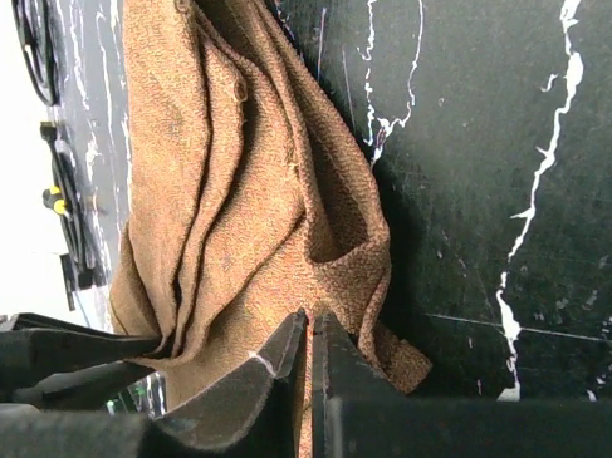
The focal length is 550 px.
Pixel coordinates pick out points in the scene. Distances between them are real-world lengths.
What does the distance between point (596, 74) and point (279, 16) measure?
96mm

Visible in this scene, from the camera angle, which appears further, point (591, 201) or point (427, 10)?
point (427, 10)

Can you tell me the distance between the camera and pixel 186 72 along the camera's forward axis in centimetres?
16.6

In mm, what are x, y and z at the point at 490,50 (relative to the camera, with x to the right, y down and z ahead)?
(31, -30, 92)

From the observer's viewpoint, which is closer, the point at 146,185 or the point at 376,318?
the point at 376,318

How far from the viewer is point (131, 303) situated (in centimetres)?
30.9

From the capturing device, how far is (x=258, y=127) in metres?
0.155

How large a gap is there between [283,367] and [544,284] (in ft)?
0.166

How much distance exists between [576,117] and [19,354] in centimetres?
21.7

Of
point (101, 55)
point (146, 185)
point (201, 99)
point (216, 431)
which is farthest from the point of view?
point (101, 55)

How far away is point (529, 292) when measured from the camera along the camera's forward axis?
93mm

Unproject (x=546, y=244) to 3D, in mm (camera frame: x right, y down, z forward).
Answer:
(40, 3, 89)

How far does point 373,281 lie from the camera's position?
125 mm

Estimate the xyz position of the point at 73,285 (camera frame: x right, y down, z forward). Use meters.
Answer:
(-0.324, 0.080, 0.774)

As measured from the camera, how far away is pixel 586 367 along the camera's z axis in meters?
0.085

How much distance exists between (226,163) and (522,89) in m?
0.102

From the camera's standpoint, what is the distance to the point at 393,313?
0.129 m

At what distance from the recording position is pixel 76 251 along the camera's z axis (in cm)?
59.1

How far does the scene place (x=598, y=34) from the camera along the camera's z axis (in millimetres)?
76

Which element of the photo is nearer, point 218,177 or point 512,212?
point 512,212

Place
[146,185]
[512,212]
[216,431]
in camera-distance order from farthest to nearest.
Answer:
[146,185] → [512,212] → [216,431]

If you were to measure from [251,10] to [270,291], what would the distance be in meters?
0.081

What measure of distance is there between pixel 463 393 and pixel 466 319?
1.7cm
